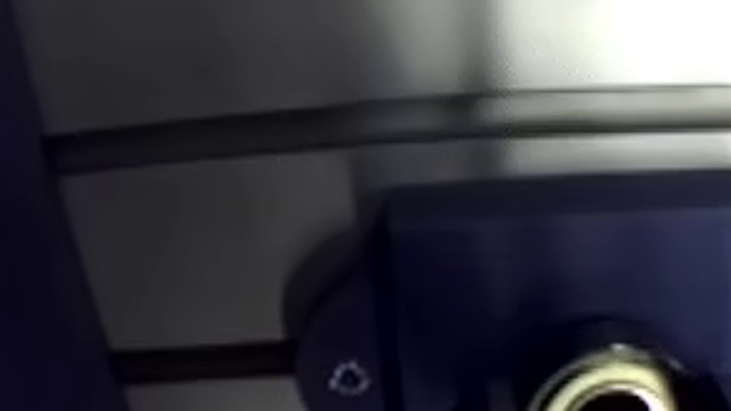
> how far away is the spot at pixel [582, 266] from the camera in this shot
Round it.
Roughly 17 centimeters
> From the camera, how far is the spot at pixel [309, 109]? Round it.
Roughly 19 centimeters
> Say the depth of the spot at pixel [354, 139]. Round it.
Roughly 19 centimeters
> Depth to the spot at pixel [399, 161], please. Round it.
Roughly 19 centimeters
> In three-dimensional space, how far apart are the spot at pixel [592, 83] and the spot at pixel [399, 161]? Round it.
Roughly 4 centimeters
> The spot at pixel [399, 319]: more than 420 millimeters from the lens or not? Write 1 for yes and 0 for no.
0
